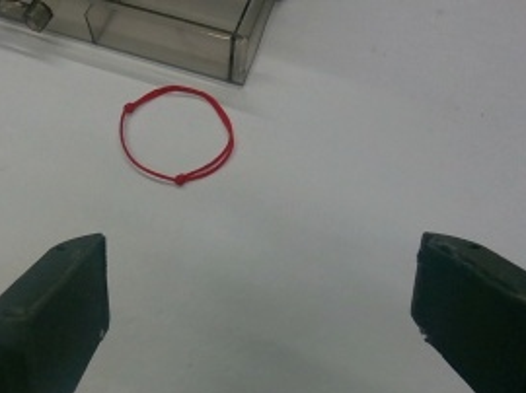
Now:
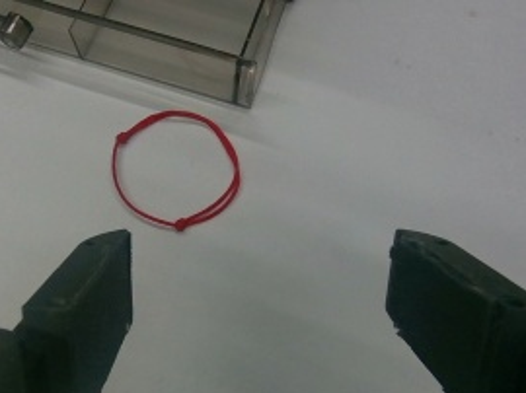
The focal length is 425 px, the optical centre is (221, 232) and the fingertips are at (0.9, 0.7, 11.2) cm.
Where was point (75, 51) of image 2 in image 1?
[89, 36]
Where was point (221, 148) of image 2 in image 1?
[217, 118]
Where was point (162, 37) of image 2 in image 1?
[166, 18]
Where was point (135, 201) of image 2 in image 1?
[140, 159]
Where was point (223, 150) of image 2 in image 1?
[220, 120]
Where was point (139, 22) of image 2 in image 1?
[145, 3]
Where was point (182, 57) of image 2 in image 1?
[183, 42]
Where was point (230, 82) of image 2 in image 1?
[226, 63]
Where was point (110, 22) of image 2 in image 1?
[120, 4]
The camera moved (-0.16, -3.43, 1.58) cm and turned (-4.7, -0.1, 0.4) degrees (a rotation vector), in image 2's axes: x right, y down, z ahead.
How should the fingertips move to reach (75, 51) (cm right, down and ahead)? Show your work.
Match in image 1: (89, 36)
Lens distortion: small
Corrected for the turn = (89, 36) rotated by (4.7, 0.1, -0.4) degrees = (83, -7)
Parallax in y = -7 − 51 = -58 px
Pixels from centre = -7 − 232 = -239 px
Depth = (focal length × move down − pixels from centre × move ahead) ÷ parallax = (425 × (-3.43) − (-239) × 1.58) ÷ (-58) = (-1457.75 − (-377.62)) ÷ (-58) = -1080.13 ÷ (-58) = 18.6 cm
Right of the camera = (x − centre x) × depth ÷ focal length = (75 − 221) × 18.6 ÷ 425 = -6.4 cm
Down from the camera = (y − centre y) × depth ÷ focal length = (51 − 232) × 18.6 ÷ 425 = -7.9 cm
From the fingertips = (right, down, depth) − fingertips = (-6.4, -7.9, 18.6) − (0.9, 0.7, 11.2) = (-7.3, -8.6, 7.4) cm
Would closing now pinch that exact spot? no
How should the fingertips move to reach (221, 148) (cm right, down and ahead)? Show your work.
Match in image 1: (217, 118)
Lens distortion: small
Corrected for the turn = (217, 118) rotated by (4.7, 0.1, -0.4) degrees = (217, 80)
Parallax in y = 80 − 148 = -68 px
Pixels from centre = 80 − 232 = -152 px
Depth = (focal length × move down − pixels from centre × move ahead) ÷ parallax = (425 × (-3.43) − (-152) × 1.58) ÷ (-68) = (-1457.75 − (-240.16)) ÷ (-68) = -1217.59 ÷ (-68) = 17.9 cm
Right of the camera = (x − centre x) × depth ÷ focal length = (221 − 221) × 17.9 ÷ 425 = 0.0 cm
Down from the camera = (y − centre y) × depth ÷ focal length = (148 − 232) × 17.9 ÷ 425 = -3.5 cm
From the fingertips = (right, down, depth) − fingertips = (0.0, -3.5, 17.9) − (0.9, 0.7, 11.2) = (-0.9, -4.2, 6.7) cm
Would closing now pinch that exact spot? no
